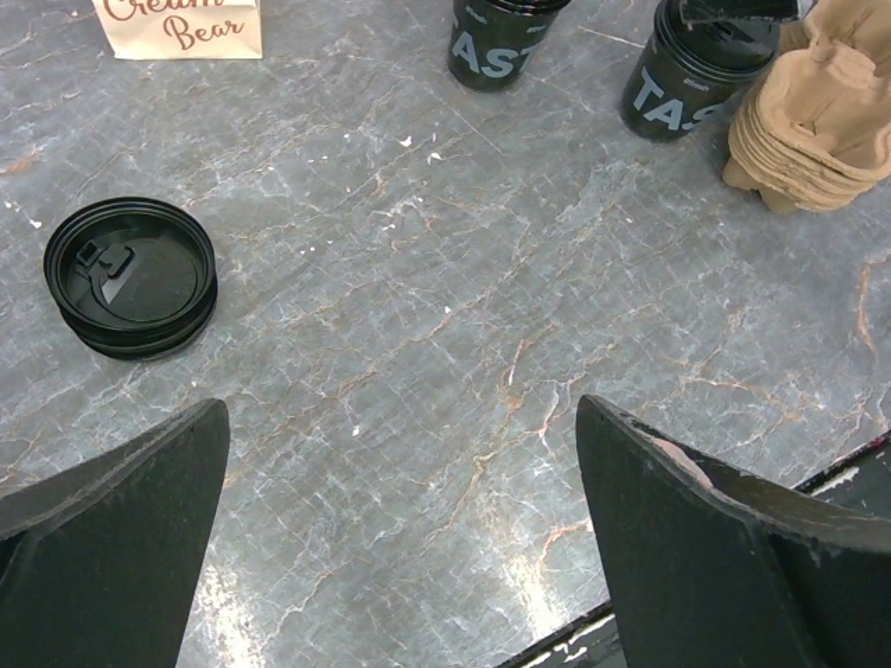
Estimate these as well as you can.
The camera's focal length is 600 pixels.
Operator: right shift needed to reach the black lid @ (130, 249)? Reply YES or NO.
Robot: NO
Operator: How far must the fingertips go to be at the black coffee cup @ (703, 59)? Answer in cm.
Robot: 39 centimeters
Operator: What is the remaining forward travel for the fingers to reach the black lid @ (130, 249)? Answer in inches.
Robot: 8 inches
